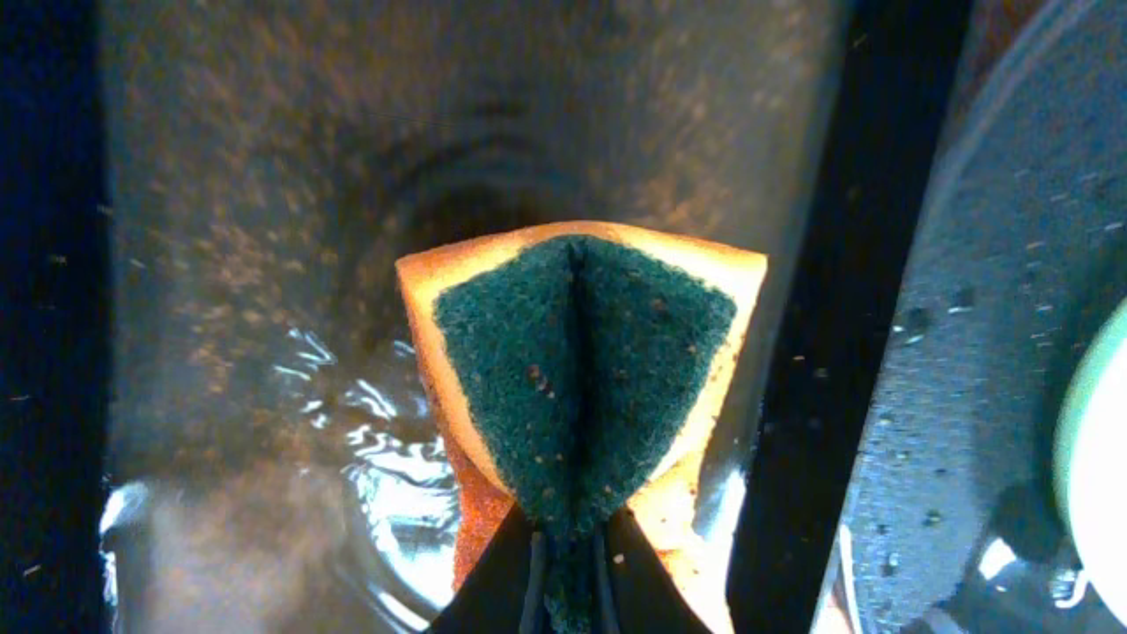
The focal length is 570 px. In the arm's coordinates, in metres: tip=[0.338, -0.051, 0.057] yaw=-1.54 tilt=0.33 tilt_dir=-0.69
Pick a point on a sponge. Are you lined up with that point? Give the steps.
Sponge: at (581, 317)
Spot straight below the gripper: (562, 520)
Error right in the picture ≈ 0.002 m
Error up in the picture ≈ 0.035 m
Picture right, in the arm's axes = (cos(yaw), sin(yaw)) = (cos(-1.54), sin(-1.54)) = (0.031, -1.000)
Picture up, in the arm's axes = (-sin(yaw), cos(yaw)) = (1.000, 0.031)
Move = error right × picture right + error up × picture up = 0.002 × (0.031, -1.000) + 0.035 × (1.000, 0.031) = (0.035, -0.001) m
Goal = tip + move = (0.338, -0.051) + (0.035, -0.001) = (0.373, -0.052) m
Length of the move = √(0.035² + (-0.001)²) = 0.035 m
Lined up (within 0.02 m)? 0.035 ≥ 0.02, so no
